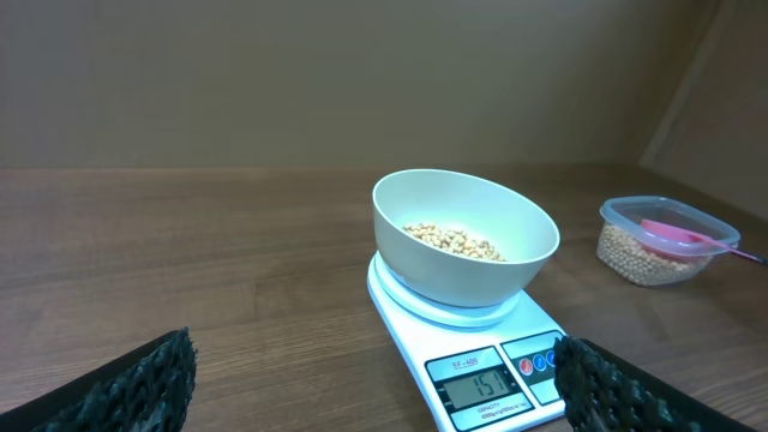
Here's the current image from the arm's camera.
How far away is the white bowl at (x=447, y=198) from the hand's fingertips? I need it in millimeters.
Looks like 341 mm.
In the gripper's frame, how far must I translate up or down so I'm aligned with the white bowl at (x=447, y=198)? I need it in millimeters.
Move the gripper 96 mm down.
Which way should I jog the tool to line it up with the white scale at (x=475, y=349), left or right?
Pretty sure it's right.
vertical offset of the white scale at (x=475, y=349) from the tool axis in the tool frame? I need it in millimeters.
Move the gripper 160 mm down.
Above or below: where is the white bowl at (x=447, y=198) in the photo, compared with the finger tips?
The white bowl at (x=447, y=198) appears above the finger tips in the photo.
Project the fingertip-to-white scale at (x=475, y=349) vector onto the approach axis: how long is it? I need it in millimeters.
Something like 162 mm.
